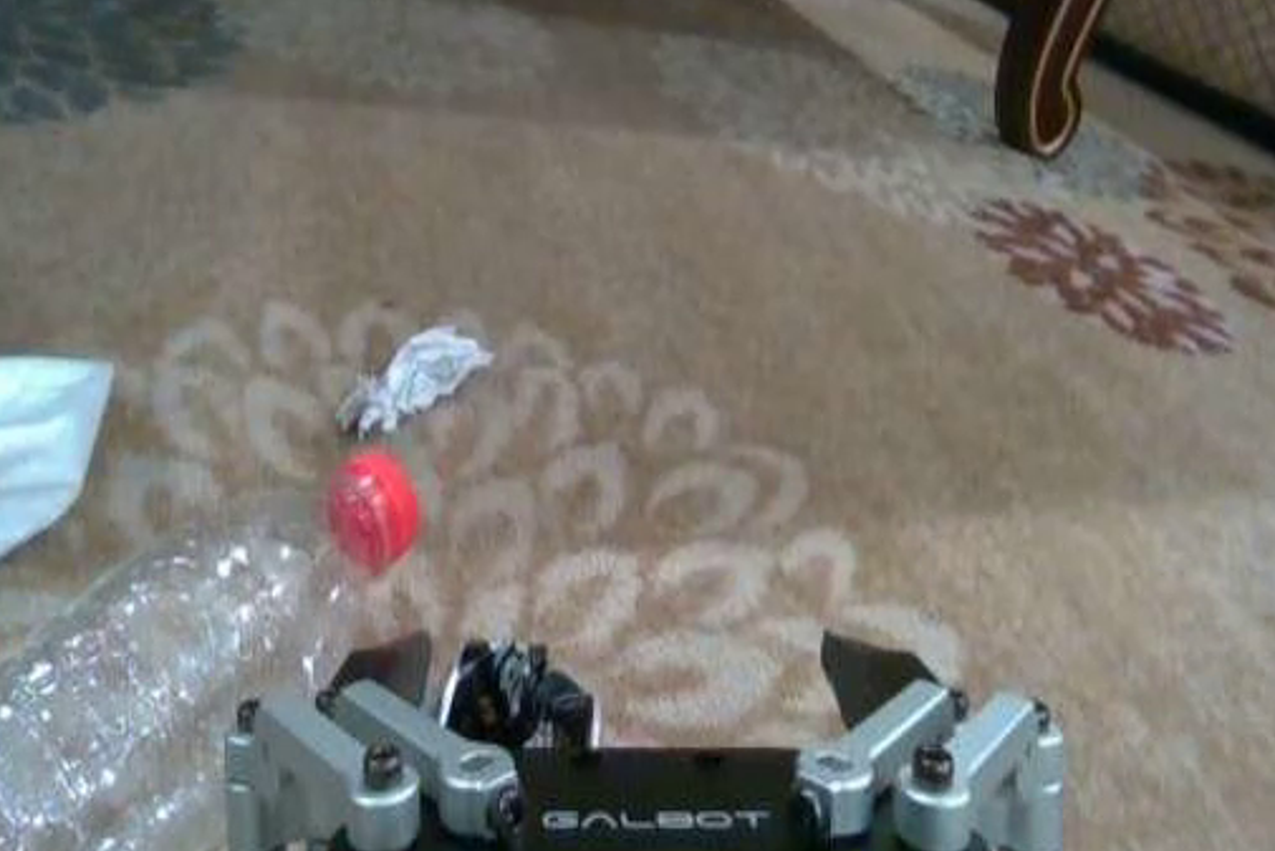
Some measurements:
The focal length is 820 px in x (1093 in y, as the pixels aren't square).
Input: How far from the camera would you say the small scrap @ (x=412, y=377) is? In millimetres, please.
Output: 382
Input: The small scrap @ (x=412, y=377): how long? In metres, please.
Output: 0.069
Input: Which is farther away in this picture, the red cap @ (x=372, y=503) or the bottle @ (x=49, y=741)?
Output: red cap
